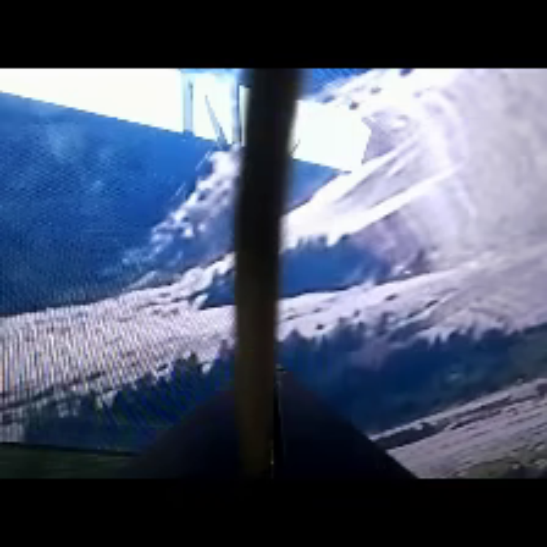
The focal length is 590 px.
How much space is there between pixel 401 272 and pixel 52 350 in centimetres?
10.5

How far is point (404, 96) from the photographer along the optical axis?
0.485ft

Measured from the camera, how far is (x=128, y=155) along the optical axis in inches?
5.90

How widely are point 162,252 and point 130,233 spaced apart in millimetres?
10

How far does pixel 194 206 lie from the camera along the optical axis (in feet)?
0.514

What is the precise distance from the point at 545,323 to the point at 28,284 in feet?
0.507

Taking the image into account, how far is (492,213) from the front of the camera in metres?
0.163

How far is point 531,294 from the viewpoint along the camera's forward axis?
176 millimetres

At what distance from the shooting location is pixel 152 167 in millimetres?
151

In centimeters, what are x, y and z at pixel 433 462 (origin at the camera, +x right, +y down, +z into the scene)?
(6.2, 6.2, 20.3)

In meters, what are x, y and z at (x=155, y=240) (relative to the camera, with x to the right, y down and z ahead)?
(-0.027, -0.012, 0.160)

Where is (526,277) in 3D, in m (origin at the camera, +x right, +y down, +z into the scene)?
(0.080, -0.002, 0.173)

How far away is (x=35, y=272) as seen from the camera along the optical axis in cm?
16.3

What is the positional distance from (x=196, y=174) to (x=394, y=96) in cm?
5.4

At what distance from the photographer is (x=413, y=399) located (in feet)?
0.624

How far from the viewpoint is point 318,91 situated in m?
0.146

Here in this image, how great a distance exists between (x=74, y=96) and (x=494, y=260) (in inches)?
4.83
